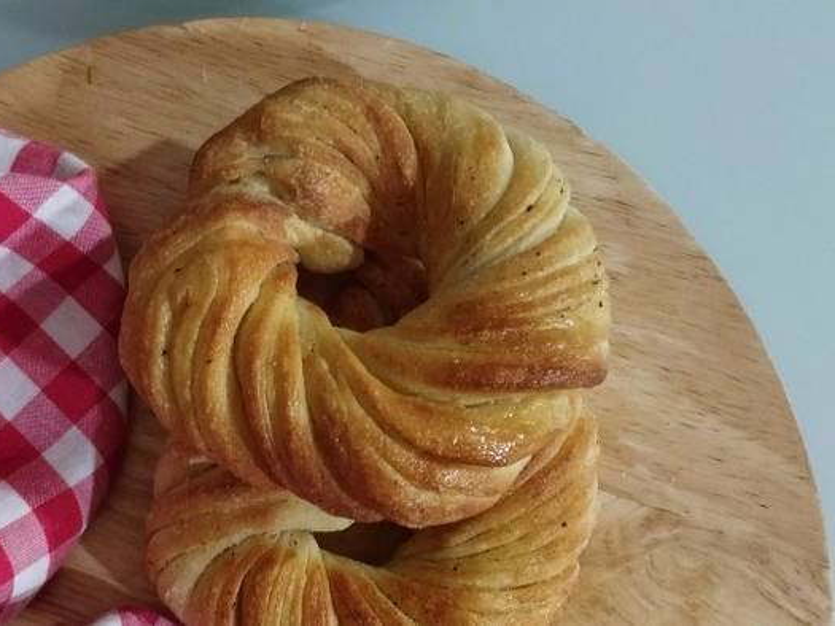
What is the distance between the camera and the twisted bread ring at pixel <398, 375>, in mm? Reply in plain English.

In this image, the depth of the twisted bread ring at pixel <398, 375> is roughly 479 millimeters.

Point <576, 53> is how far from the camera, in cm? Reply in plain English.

Point <576, 53> has a depth from the camera of 59.4 centimeters.

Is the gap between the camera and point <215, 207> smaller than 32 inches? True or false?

True.

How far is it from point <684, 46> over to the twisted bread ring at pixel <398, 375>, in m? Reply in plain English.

The direct distance between point <684, 46> and the twisted bread ring at pixel <398, 375> works out to 0.175 meters.

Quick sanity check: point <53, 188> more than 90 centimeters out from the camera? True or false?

False.

